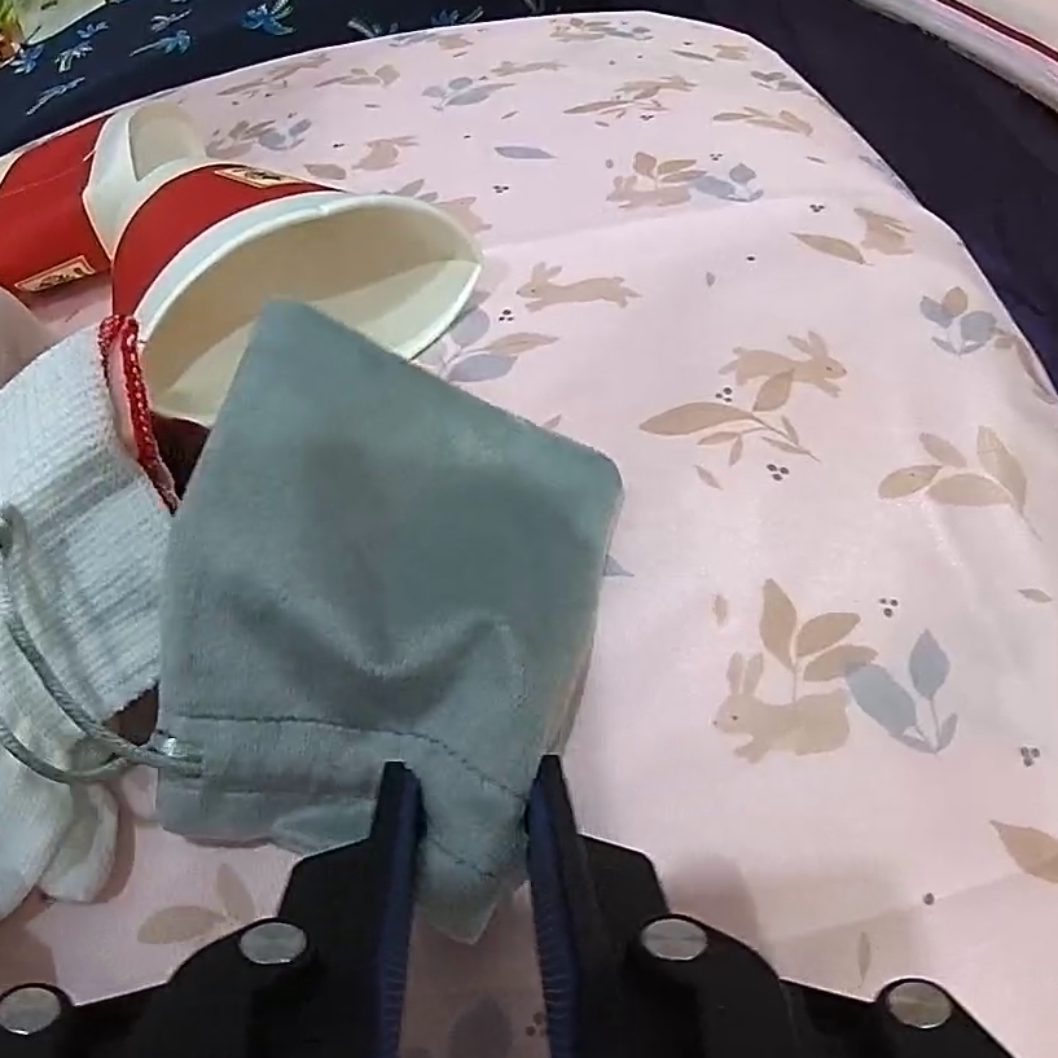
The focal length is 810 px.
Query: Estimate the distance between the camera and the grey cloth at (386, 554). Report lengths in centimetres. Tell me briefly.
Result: Maybe 12 centimetres.
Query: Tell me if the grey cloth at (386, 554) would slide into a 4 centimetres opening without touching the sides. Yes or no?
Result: no
